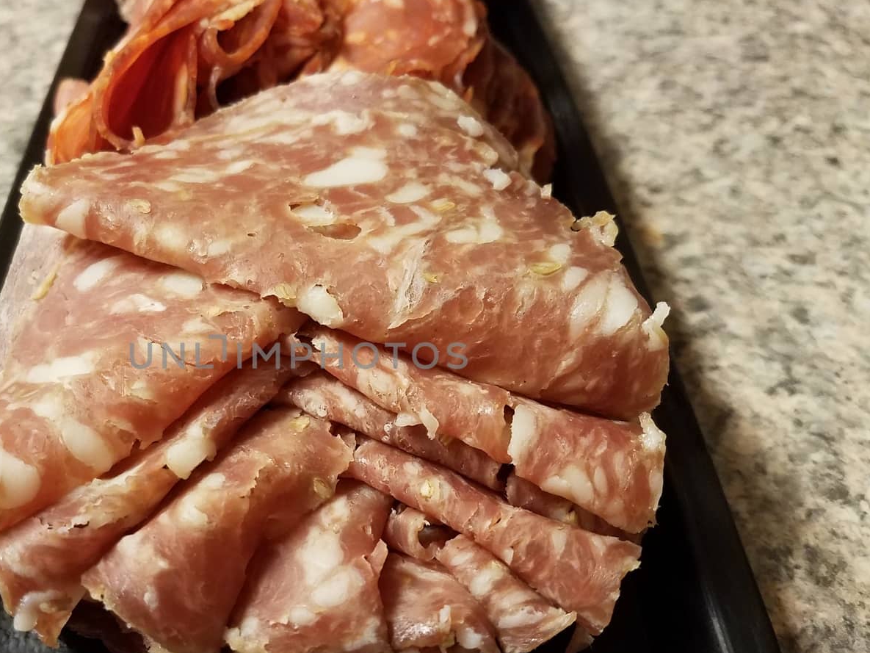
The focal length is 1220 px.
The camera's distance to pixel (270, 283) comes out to 0.171 metres.
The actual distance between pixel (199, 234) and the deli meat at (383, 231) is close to 0.027 metres.
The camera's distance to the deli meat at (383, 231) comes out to 0.177 metres.
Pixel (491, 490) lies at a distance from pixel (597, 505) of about 0.015 metres.
